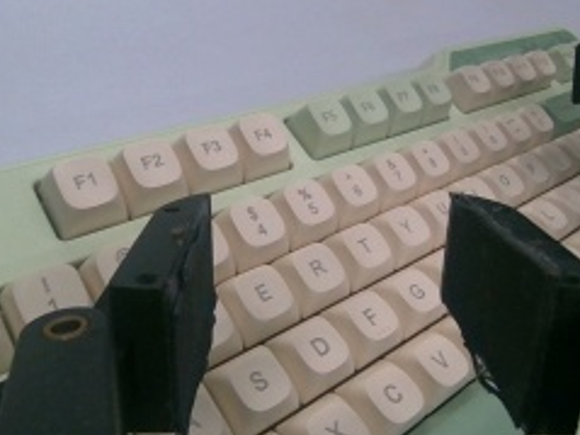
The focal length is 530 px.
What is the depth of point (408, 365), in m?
0.14
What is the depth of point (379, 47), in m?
0.30
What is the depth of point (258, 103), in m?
0.24
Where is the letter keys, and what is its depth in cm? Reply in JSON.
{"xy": [314, 343], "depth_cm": 13.1}
